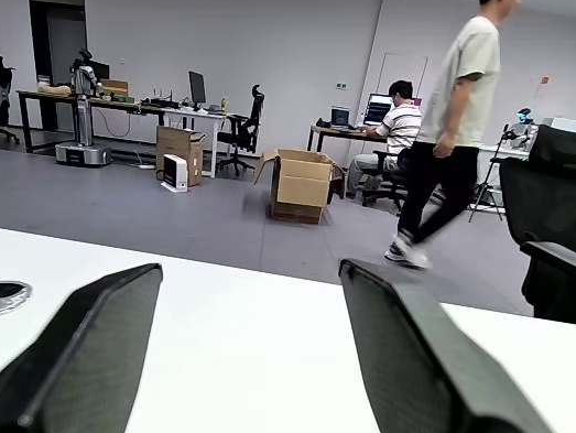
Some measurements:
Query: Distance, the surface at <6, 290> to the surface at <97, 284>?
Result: Around 30.7 cm
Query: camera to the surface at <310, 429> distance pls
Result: Around 21.5 cm
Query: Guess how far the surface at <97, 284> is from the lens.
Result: Around 7.2 cm
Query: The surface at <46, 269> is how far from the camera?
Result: Around 32.6 cm
